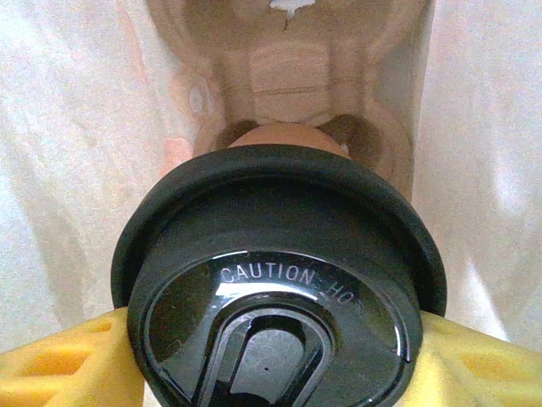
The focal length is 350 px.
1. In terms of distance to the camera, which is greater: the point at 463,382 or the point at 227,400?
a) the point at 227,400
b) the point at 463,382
a)
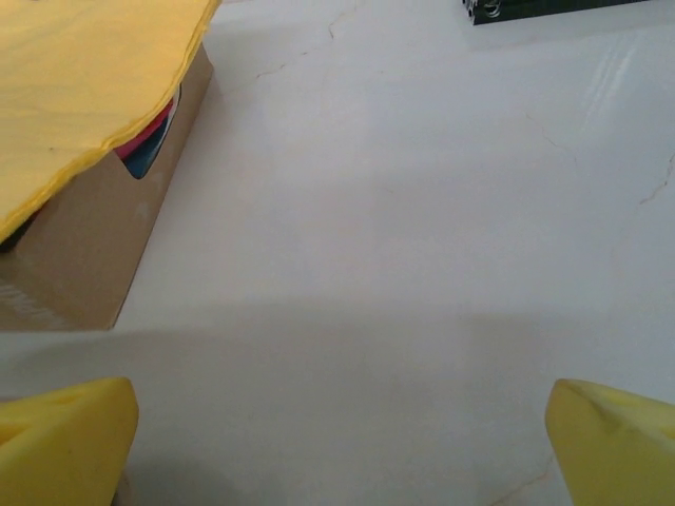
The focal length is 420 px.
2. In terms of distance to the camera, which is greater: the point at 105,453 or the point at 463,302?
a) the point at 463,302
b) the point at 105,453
a)
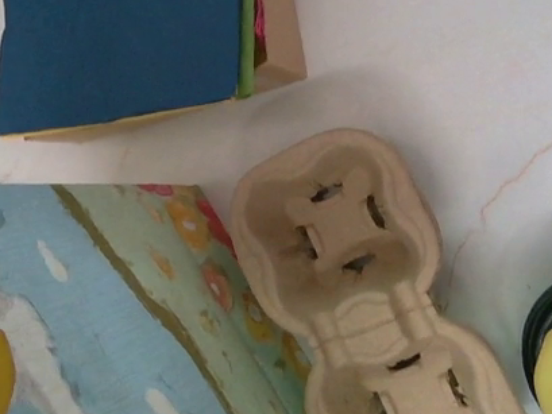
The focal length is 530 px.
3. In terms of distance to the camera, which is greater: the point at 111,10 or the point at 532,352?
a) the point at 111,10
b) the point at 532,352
a)
